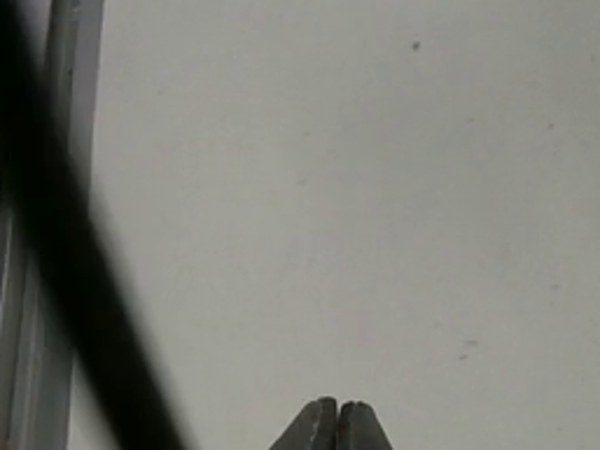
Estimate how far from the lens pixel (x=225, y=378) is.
Close to 17.1 in.

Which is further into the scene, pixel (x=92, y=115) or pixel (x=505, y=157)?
Pixel (x=92, y=115) is further away.

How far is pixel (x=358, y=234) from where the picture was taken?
Looks like 18.0 in.

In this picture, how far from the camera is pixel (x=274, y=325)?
I'd estimate 17.4 in.

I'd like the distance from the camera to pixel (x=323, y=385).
Its depth is about 16.2 in.

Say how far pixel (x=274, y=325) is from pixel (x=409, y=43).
About 7.5 in, straight-line.

